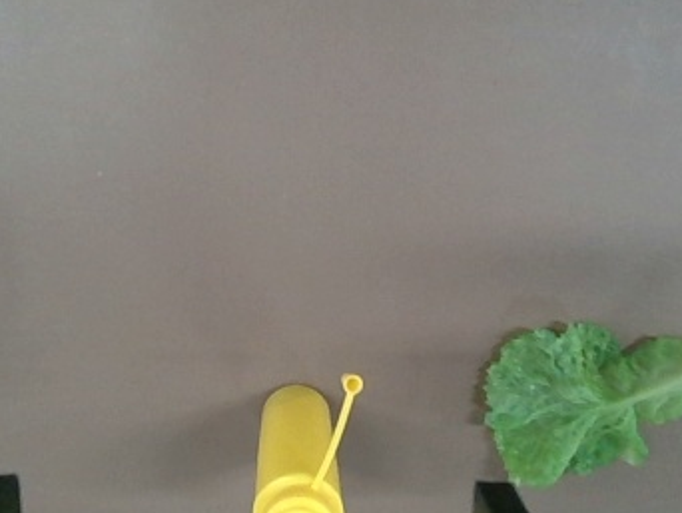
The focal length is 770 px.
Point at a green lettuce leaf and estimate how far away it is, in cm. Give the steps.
Location: (571, 398)
Endpoints: (612, 334), (612, 462)
Size in pixels = 462 - 334 = 128 px
Real size ≈ 9.2 cm
Distance = focal length · real size / size in pixels = 770 · 9.2 / 128 = 55.3 cm
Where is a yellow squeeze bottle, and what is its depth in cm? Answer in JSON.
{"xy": [296, 478], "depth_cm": 40.8}
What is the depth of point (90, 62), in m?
0.502
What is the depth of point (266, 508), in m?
0.401
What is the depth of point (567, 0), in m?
0.509
